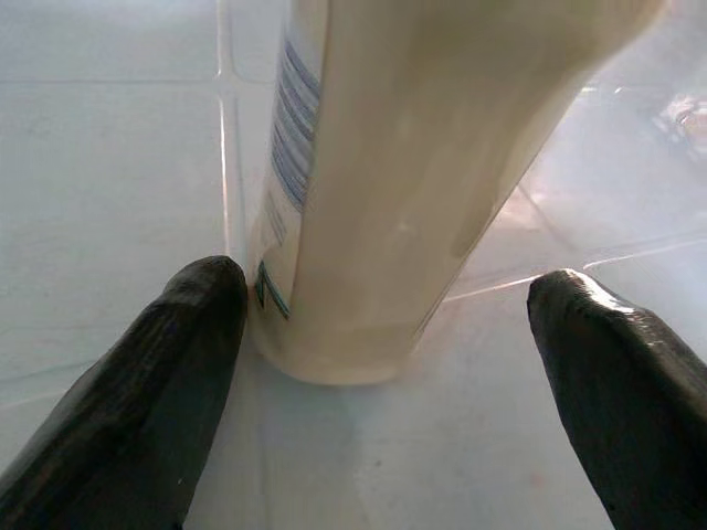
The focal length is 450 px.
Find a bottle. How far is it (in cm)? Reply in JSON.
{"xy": [413, 142], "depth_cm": 5.6}
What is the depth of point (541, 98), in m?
0.063
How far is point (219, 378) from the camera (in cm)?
6.8
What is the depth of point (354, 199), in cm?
6.1
